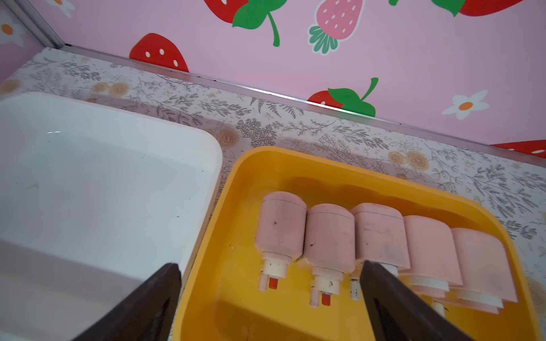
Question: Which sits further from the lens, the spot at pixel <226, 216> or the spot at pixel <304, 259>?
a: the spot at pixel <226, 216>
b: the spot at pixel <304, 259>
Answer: a

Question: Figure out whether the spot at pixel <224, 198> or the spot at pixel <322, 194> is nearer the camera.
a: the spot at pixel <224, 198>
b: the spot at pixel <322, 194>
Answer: a

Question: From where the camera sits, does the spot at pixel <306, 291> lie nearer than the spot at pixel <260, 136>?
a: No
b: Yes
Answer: b

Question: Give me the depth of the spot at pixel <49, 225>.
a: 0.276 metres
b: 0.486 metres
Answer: a

